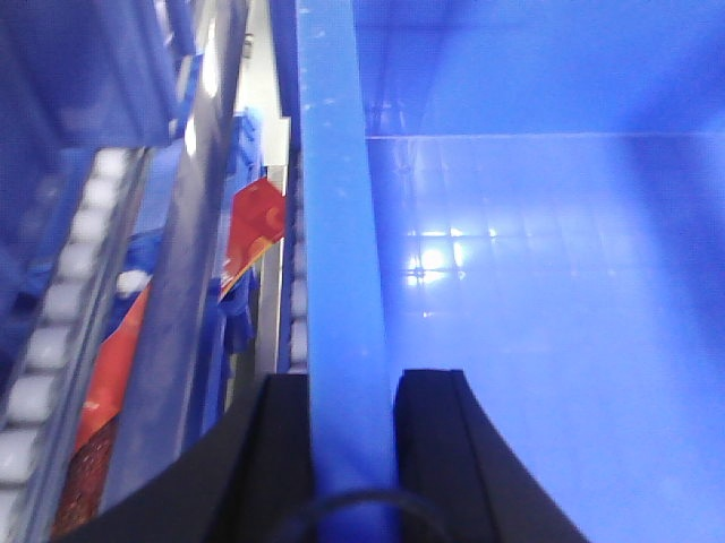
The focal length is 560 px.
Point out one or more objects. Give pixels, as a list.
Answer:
- red packet (255,221)

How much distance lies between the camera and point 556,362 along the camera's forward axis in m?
0.27

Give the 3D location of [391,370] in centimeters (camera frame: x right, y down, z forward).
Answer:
(2.6, 7.7, 35.1)

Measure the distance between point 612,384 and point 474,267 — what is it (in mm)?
85

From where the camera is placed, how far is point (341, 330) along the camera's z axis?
0.341ft

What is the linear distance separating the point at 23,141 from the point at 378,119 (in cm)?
26.1

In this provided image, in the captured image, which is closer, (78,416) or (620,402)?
(620,402)

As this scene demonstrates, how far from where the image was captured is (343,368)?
9.8 cm

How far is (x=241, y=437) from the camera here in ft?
0.28

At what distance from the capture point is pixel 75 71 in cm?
40.4

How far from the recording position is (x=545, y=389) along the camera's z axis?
0.874 ft

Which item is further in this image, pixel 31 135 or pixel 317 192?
pixel 31 135

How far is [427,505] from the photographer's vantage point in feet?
0.25

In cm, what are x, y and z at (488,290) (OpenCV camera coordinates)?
(7.1, 2.2, 28.6)

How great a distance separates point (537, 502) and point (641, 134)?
30.2 cm

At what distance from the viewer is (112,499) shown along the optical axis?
275 millimetres

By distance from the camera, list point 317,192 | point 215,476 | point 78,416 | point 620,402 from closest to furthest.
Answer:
1. point 215,476
2. point 317,192
3. point 620,402
4. point 78,416

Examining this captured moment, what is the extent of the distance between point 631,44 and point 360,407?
0.988 ft
